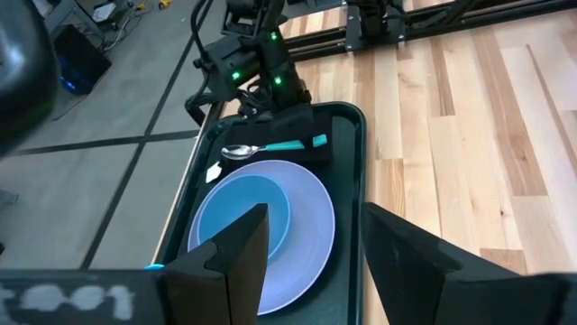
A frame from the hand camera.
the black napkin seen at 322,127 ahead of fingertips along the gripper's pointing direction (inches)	16.6
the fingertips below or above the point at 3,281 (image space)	above
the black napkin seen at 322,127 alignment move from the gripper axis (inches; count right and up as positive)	1.8, -2.4
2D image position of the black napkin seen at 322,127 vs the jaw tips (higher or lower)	higher
